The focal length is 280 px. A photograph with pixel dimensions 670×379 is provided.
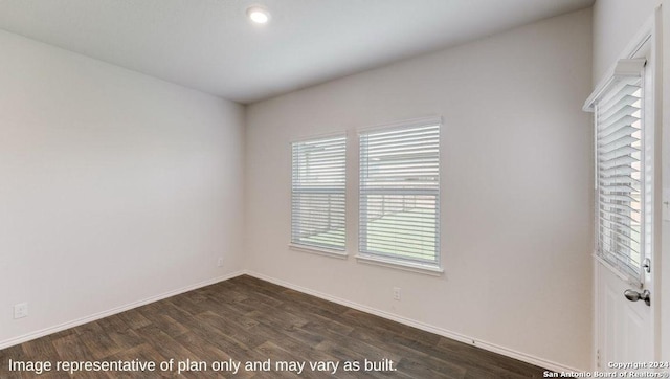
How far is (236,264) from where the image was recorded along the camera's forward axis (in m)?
4.34

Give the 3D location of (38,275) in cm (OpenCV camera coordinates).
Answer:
(-276, 80, 257)

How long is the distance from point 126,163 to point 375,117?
2.87 m

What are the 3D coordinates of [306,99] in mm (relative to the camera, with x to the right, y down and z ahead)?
(-384, -1193, 3684)

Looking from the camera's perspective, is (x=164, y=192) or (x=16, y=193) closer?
(x=16, y=193)

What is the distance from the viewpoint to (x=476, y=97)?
2449mm

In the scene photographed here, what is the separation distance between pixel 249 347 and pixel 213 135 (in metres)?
2.88

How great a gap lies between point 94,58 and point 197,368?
10.5 feet

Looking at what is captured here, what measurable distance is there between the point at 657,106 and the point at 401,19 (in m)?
1.67

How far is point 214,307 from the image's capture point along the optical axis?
3.22 metres

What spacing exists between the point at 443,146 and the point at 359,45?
4.03ft

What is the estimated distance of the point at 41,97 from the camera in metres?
2.57

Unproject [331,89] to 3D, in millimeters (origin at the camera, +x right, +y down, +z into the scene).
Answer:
(-45, -1241, 3430)

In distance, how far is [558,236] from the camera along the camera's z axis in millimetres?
2113

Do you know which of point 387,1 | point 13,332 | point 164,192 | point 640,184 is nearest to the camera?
point 640,184

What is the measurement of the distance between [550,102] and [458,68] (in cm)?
80

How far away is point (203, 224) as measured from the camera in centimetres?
391

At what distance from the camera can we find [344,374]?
82.4 inches

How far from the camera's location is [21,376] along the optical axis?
203 centimetres

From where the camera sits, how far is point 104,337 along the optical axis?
2551mm

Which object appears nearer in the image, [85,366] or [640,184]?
[640,184]

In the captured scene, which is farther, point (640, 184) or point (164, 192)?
point (164, 192)

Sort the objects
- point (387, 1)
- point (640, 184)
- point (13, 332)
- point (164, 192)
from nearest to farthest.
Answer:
1. point (640, 184)
2. point (387, 1)
3. point (13, 332)
4. point (164, 192)
